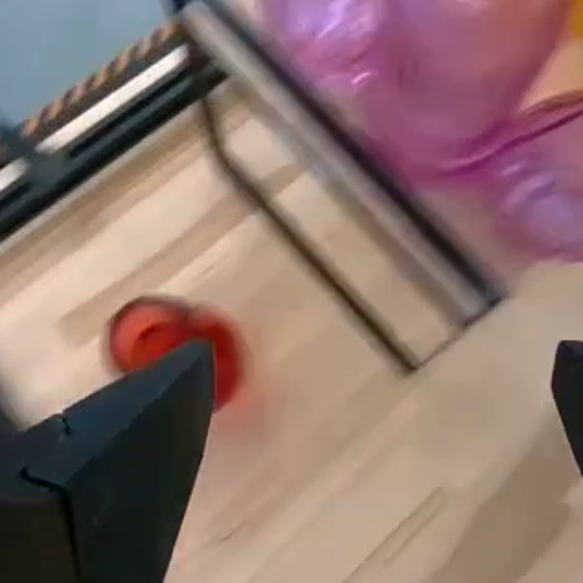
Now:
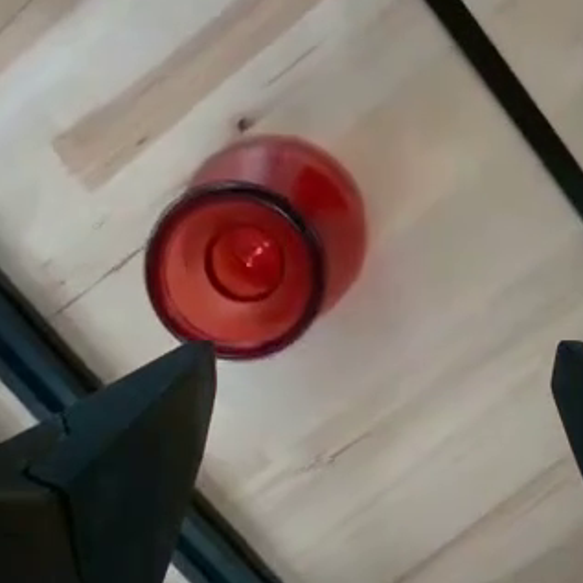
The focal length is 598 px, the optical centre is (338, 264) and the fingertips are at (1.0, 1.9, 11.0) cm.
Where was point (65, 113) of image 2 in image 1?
[67, 303]
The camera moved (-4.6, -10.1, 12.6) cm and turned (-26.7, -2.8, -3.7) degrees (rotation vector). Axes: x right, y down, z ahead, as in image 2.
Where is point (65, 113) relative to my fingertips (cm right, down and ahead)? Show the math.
Match in image 1: (67, 303)
Lens distortion: small
With the camera's turn undone = (67, 303) rotated by (26.7, 2.8, 3.7) degrees = (87, -6)
Shift in y = -6 - 113 = -119 px
Pixels from centre = -6 - 264 = -270 px
Depth = (focal length * move down - pixels from centre * move ahead) / shift = (598 * (-10.1) - (-270) * 12.6) / (-119) = (-6039.8 - (-3402)) / (-119) = -2637.8 / (-119) = 22.2 cm
Right of the camera = (x - centre x) * depth / focal length = (65 - 338) * 22.2 / 598 = -10.1 cm
Down from the camera = (y - centre y) * depth / focal length = (113 - 264) * 22.2 / 598 = -5.6 cm
Offset = (right, down, depth) - fingertips = (-10.1, -5.6, 22.2) - (1.0, 1.9, 11.0) = (-11.1, -7.5, 11.2) cm
Between the fingers? no
